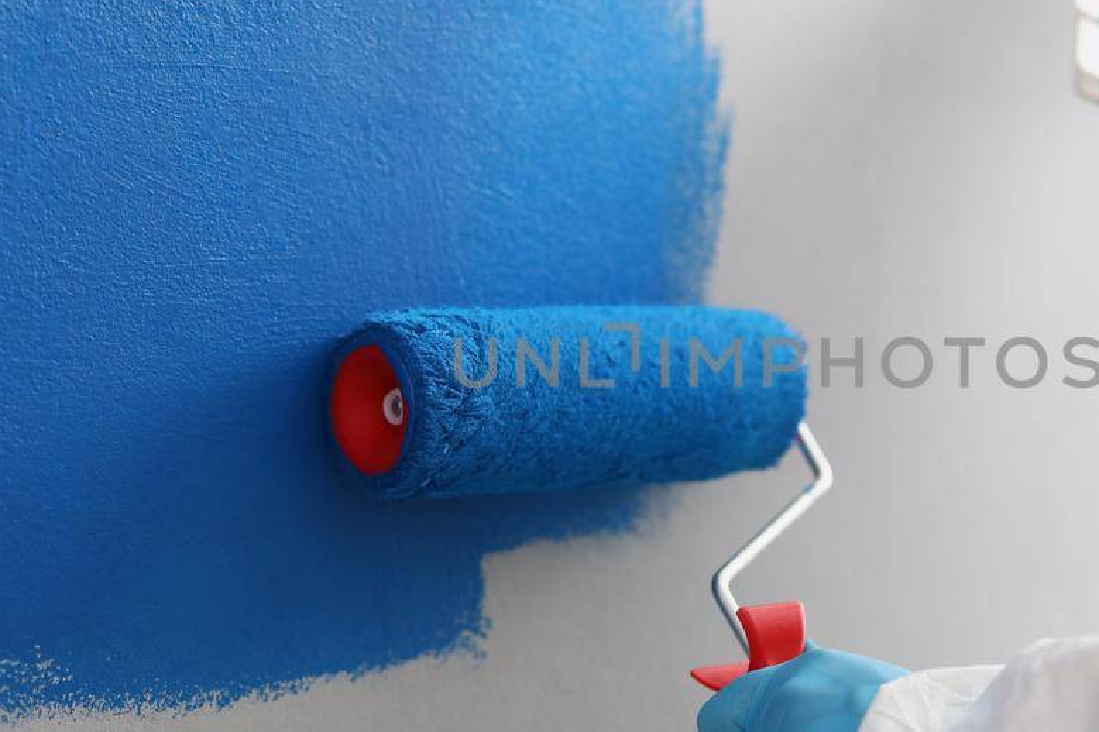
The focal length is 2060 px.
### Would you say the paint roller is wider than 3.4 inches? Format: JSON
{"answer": true}

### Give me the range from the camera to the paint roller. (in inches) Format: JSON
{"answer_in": 30}

